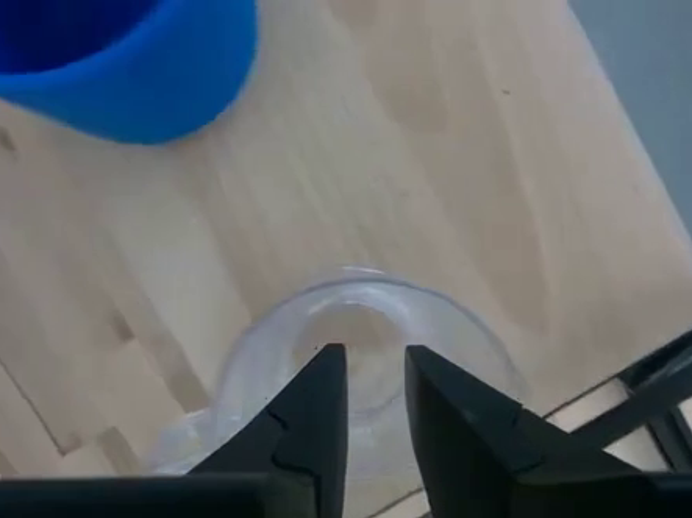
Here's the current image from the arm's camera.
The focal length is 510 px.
Is the royal-blue mug located at <128, 67> less than 20cm from the gripper's fingertips?
Yes.
